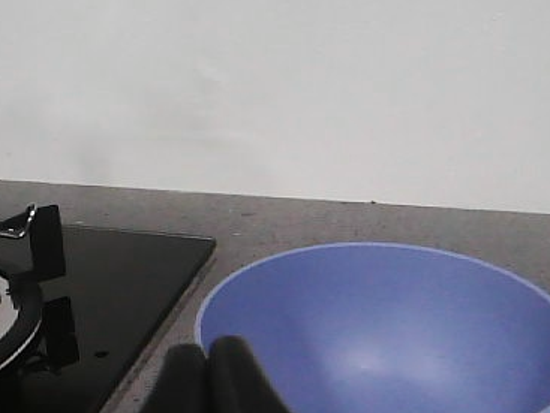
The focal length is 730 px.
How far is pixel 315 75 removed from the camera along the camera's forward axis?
1.938 feet

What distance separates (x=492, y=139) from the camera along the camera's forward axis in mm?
588

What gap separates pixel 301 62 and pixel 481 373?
0.312 metres

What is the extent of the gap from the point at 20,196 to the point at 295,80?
268 millimetres

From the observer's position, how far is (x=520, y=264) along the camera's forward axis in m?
0.511

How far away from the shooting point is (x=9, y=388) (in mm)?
373

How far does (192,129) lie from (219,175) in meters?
0.047

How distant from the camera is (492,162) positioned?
1.951 feet

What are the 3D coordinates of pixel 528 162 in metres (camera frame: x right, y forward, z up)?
(0.195, 0.590, 0.034)

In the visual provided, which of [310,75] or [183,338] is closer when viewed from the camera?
[183,338]

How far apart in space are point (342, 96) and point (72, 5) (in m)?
0.236

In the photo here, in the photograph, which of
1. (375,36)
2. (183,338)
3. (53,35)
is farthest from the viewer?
(53,35)

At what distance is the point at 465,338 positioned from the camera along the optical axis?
36.4cm

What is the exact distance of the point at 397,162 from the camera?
0.607 m

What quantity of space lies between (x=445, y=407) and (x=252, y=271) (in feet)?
0.360

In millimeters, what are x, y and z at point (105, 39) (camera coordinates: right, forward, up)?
(-142, 606, 141)

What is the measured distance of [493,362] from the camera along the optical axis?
348 millimetres

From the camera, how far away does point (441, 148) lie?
0.598 metres

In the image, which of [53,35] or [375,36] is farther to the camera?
[53,35]

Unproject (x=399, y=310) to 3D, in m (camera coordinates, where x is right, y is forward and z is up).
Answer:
(0.063, 0.382, -0.053)

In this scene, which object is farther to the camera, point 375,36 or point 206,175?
point 206,175

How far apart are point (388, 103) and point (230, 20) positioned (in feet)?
0.469

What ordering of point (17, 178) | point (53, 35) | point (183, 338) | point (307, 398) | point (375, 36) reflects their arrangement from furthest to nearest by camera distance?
point (17, 178) → point (53, 35) → point (375, 36) → point (183, 338) → point (307, 398)
